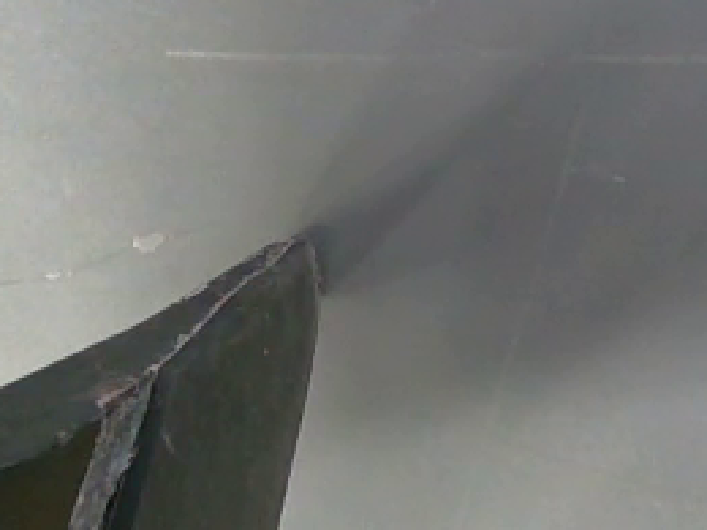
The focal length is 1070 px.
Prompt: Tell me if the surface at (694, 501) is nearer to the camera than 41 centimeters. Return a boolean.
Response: True

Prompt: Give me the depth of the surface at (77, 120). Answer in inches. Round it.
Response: 6

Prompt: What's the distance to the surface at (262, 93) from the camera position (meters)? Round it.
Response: 0.15

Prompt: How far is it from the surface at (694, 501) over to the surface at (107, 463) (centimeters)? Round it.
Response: 11

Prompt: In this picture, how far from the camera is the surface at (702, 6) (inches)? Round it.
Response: 5

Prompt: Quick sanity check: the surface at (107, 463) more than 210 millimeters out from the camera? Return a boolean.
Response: False

